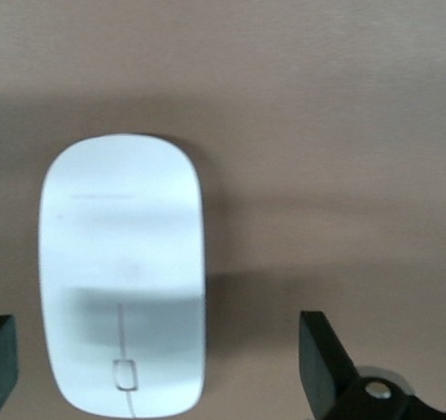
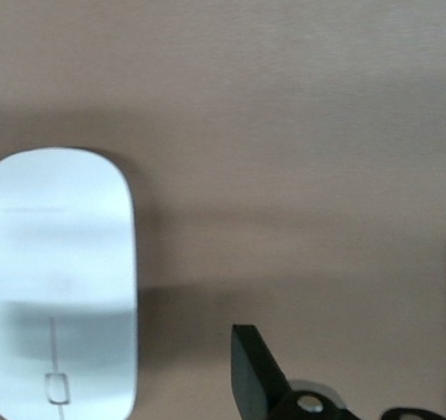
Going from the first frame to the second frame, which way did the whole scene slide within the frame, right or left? left
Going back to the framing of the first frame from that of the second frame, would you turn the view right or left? left
